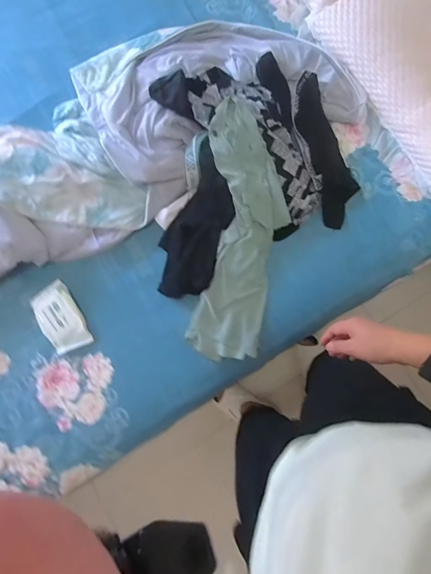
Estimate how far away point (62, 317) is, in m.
0.82
